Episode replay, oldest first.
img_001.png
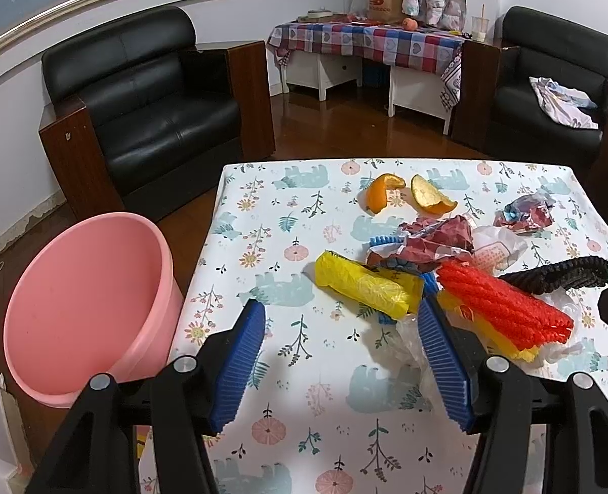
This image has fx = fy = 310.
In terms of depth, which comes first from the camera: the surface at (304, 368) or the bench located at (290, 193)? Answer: surface at (304, 368)
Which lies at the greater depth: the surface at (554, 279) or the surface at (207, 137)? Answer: surface at (207, 137)
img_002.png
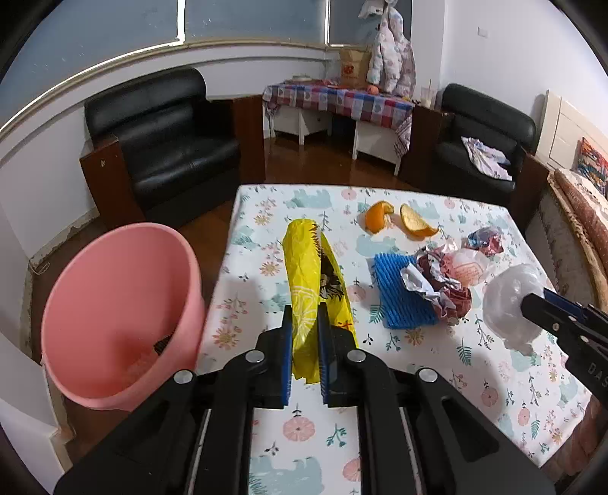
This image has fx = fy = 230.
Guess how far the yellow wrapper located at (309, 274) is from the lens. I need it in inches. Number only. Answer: 4.7
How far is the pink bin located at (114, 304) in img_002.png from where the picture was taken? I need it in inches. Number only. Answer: 9.9
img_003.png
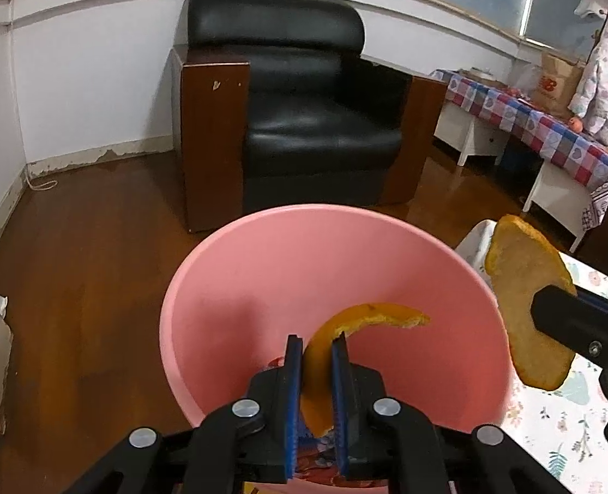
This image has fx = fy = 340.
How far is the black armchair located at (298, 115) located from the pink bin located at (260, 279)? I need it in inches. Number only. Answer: 34.9
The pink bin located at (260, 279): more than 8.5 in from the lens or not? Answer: Yep
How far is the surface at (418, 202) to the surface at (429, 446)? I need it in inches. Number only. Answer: 57.0
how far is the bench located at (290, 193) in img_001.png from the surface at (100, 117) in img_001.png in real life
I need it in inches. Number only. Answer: 48.1
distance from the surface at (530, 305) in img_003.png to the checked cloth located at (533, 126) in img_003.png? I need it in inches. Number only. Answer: 67.5
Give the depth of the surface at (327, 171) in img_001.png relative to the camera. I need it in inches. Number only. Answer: 14.9
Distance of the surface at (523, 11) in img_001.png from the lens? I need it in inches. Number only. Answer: 41.3
